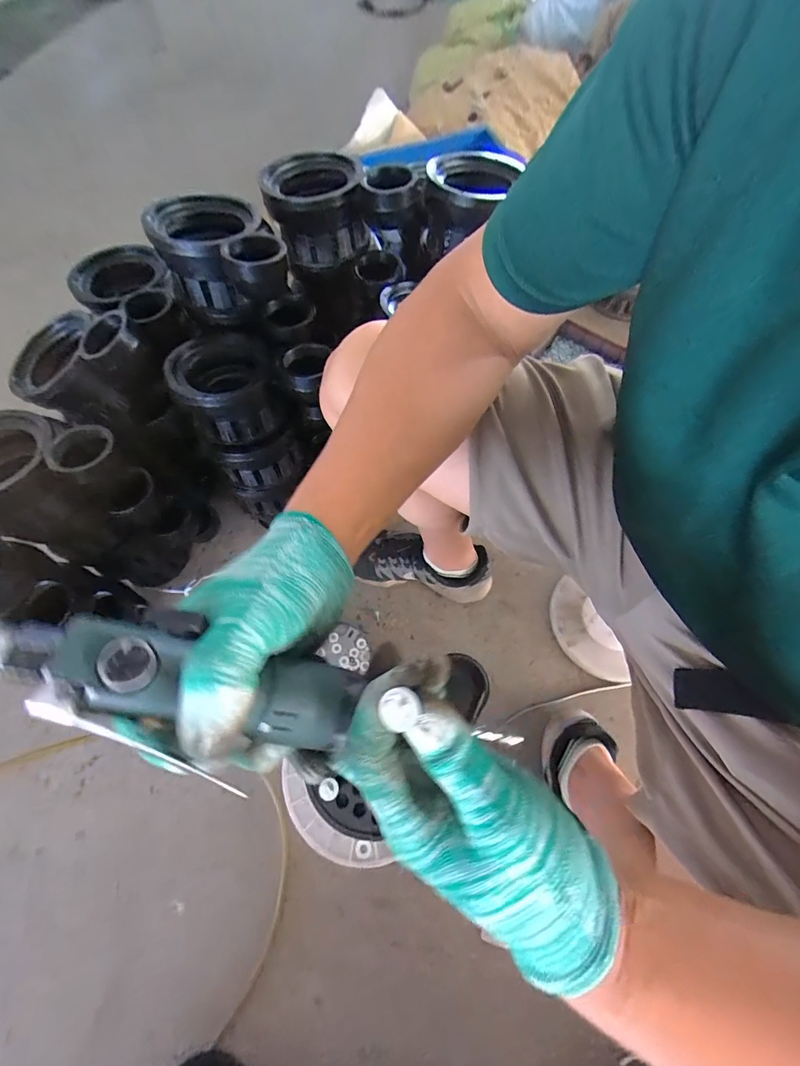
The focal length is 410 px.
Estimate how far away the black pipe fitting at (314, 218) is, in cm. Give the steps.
Endpoints: (314, 151), (314, 269)
Physical size ≈ 17.4 cm
Apparent size = 269 - 151 = 118 px
Distance = focal length * physical size / apparent size = 410 * 17.4 / 118 = 60.5 cm
